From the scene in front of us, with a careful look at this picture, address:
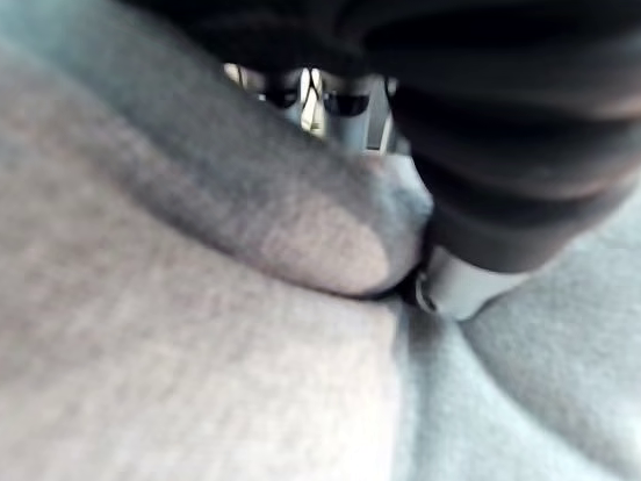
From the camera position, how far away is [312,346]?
72mm

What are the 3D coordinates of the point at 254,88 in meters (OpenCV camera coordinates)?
(-0.021, -0.049, 0.114)

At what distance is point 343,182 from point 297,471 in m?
0.06

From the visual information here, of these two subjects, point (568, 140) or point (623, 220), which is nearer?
point (568, 140)

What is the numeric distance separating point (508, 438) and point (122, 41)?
0.378 feet

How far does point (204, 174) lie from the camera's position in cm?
6.8

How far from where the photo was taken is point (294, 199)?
7.2cm

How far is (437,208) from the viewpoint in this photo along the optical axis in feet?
0.24

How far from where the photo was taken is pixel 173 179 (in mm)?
66

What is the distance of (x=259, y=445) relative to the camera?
0.204ft

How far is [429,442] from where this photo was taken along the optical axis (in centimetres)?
8.1

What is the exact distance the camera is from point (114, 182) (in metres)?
0.06

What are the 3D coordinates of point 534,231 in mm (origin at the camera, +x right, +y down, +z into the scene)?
(38, -2, 61)

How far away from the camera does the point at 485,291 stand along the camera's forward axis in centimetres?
8.0

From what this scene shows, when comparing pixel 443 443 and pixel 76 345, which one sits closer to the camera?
pixel 76 345

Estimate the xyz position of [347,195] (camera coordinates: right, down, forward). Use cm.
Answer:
(0.6, -1.0, 7.6)

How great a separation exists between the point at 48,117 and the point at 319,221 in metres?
0.05

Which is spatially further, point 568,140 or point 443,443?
point 443,443

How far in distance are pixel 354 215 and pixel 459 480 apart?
0.06 m

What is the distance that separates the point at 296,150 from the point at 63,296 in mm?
48
